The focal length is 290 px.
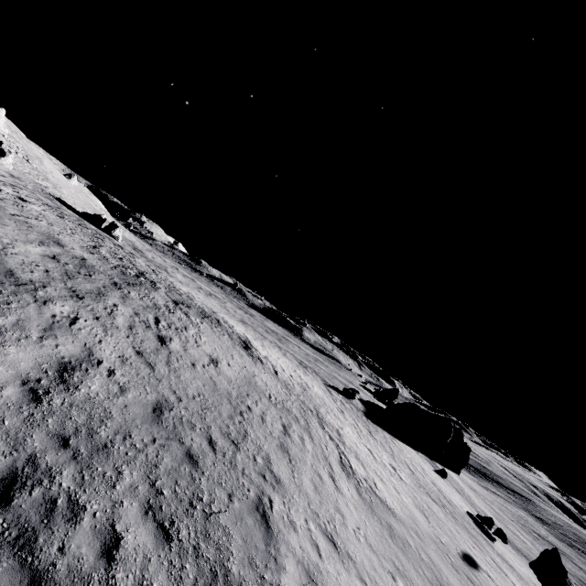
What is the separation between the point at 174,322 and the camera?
16.5m

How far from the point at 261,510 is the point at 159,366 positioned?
6031 millimetres

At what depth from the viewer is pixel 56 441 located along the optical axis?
6027 millimetres

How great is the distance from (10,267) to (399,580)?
683 inches

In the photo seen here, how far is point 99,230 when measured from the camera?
39688mm

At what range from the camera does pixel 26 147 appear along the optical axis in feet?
175

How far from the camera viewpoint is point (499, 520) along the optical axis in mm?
44062

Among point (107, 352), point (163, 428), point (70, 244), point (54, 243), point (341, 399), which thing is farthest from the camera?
point (341, 399)

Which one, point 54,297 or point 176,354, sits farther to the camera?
point 176,354

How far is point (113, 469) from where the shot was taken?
628 cm

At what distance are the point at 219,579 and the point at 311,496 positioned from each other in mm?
5481

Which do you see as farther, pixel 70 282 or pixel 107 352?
pixel 70 282

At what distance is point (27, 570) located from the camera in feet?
13.7

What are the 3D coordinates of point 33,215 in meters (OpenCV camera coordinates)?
(-16.02, -4.77, 18.08)

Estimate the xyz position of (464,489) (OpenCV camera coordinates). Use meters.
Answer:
(26.92, 30.79, 45.94)

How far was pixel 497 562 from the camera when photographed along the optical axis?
22781 millimetres

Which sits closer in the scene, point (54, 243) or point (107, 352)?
point (107, 352)

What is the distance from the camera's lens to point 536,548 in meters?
43.9

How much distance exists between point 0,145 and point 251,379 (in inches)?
1609

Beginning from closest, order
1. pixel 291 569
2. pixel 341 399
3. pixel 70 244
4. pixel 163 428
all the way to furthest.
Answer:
pixel 291 569
pixel 163 428
pixel 70 244
pixel 341 399

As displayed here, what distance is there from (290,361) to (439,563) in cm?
2318

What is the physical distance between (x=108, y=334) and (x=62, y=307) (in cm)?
167

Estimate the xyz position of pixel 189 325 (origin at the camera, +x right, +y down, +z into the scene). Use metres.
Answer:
(-6.35, 2.00, 18.06)
